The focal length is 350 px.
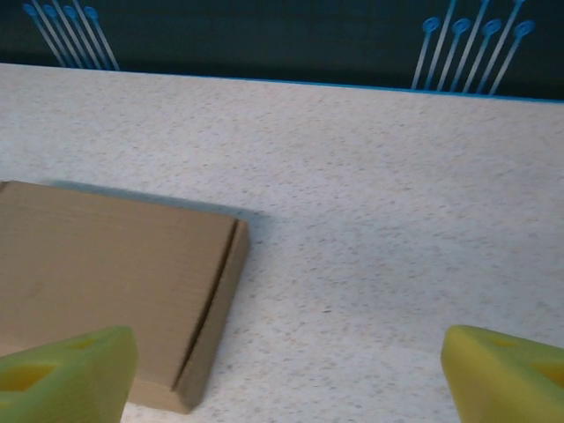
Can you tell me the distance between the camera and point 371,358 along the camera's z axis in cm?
30.1

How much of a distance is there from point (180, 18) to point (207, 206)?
1.003ft

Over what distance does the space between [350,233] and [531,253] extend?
183mm

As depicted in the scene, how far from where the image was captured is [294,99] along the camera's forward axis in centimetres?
50.9

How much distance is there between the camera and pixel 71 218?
341 mm

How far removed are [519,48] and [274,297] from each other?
44.6cm

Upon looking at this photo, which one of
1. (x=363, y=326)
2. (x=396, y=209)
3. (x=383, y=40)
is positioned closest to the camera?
(x=363, y=326)

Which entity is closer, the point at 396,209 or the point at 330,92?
the point at 396,209

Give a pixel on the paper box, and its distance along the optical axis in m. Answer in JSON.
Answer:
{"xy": [106, 282], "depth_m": 0.299}

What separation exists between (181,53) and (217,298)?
436 millimetres

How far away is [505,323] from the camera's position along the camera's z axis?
1.014ft

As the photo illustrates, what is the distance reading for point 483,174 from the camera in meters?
0.41

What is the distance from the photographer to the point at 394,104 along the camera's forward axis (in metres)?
0.49

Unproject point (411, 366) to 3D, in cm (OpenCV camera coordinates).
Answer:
(11.0, 13.0, 29.5)

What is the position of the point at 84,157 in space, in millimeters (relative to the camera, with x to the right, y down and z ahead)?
(-273, -79, 469)

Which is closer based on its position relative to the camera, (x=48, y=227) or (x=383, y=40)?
(x=48, y=227)

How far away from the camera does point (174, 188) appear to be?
16.81 inches

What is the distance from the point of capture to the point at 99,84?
0.57 metres
